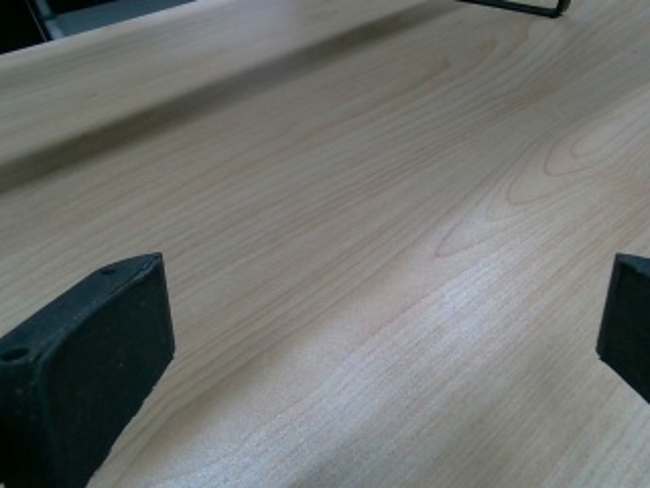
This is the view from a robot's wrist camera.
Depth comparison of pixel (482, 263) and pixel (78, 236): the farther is pixel (78, 236).
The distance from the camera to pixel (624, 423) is 12 cm.
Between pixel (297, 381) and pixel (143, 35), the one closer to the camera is pixel (297, 381).
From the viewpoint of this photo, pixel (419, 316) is 15 cm away.
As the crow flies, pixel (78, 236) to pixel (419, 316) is 16 cm.
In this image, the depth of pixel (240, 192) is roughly 22 cm.
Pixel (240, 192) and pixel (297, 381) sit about 11 cm from each other.
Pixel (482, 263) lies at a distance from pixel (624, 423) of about 7 cm.
